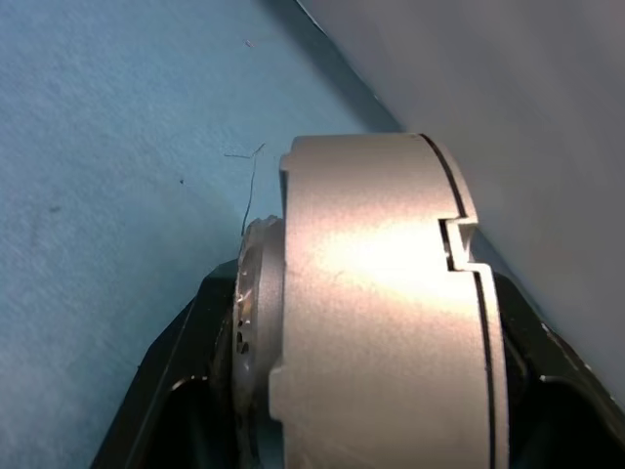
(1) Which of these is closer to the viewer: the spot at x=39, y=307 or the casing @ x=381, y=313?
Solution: casing @ x=381, y=313
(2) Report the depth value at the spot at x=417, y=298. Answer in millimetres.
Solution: 61
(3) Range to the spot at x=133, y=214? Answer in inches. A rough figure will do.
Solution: 4
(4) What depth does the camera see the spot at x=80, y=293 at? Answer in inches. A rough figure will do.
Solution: 4
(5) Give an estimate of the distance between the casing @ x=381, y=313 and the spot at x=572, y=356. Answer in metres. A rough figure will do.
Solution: 0.03
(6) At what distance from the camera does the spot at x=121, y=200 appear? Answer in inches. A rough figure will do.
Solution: 4
